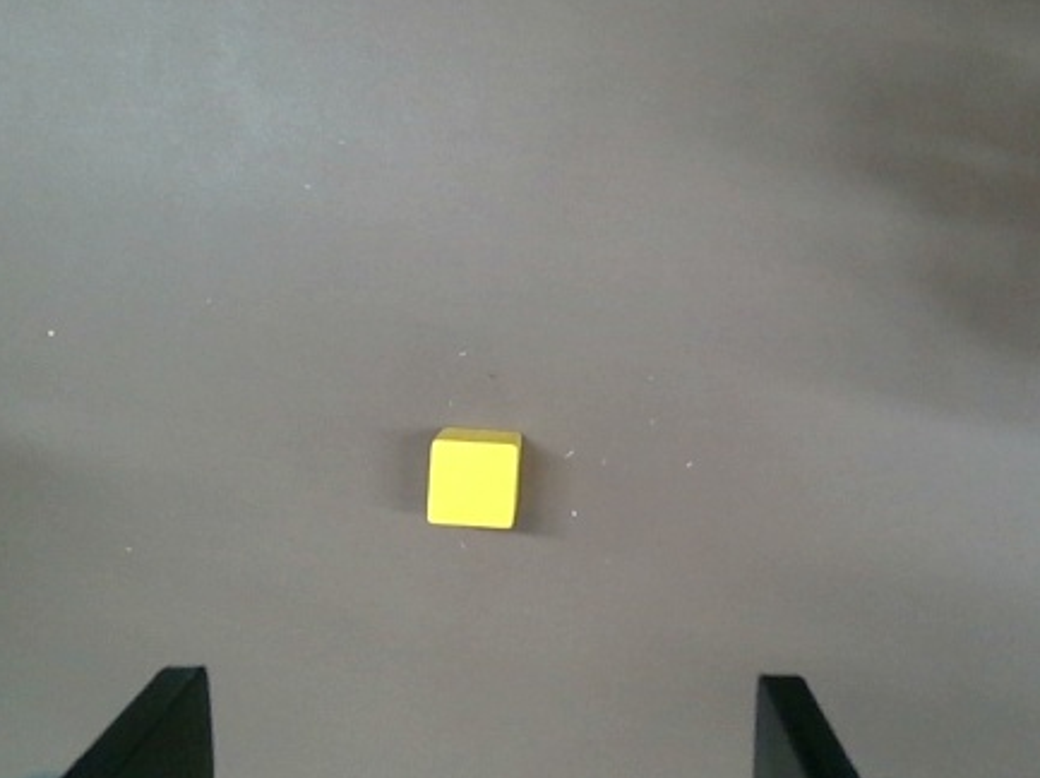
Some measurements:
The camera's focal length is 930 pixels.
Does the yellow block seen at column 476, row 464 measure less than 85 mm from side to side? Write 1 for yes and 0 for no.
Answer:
1
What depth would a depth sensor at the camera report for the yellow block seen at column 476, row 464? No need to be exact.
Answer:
530 mm.
